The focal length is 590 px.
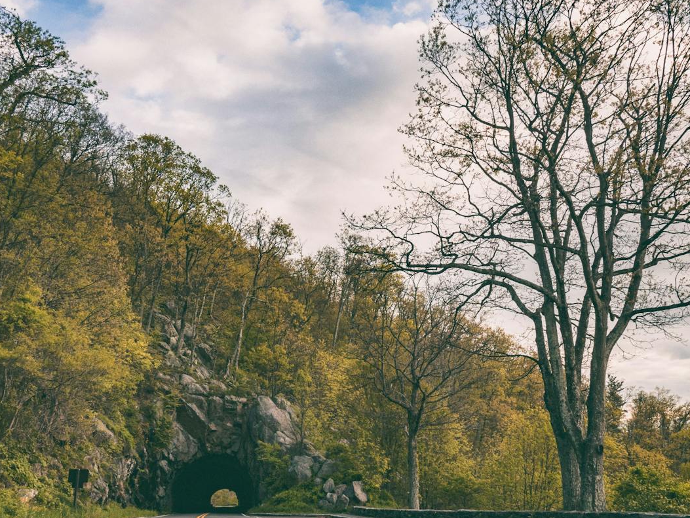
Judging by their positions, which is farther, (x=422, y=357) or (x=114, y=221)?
(x=114, y=221)

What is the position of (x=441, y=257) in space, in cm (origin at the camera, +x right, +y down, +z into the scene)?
(331, -3, 2010)

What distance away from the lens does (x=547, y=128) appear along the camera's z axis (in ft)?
66.5

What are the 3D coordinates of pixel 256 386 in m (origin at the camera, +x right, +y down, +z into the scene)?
(-7.78, 11.30, 52.24)

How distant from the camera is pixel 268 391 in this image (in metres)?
53.6

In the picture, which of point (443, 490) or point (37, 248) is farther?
point (443, 490)

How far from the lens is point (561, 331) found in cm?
1912

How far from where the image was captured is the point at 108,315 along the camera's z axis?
3145 cm

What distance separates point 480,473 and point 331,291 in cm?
3074

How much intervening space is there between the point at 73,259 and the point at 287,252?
80.5 ft

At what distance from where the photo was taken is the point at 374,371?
3798 cm

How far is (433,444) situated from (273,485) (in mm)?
13818

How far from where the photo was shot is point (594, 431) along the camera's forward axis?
17060mm

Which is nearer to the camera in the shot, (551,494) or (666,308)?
(666,308)

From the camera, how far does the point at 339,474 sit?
1638 inches

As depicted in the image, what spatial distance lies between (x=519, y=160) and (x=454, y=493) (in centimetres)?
2645

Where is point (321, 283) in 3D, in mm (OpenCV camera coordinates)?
(-2561, 2784, 65423)

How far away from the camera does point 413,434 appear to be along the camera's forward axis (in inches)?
1292

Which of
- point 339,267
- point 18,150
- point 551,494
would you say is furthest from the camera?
point 339,267

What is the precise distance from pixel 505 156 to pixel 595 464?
1065cm

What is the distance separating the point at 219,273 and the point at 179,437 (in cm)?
1374

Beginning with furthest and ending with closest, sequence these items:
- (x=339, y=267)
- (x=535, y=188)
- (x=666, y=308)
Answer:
(x=339, y=267) → (x=535, y=188) → (x=666, y=308)

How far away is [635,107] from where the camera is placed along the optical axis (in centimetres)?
1893
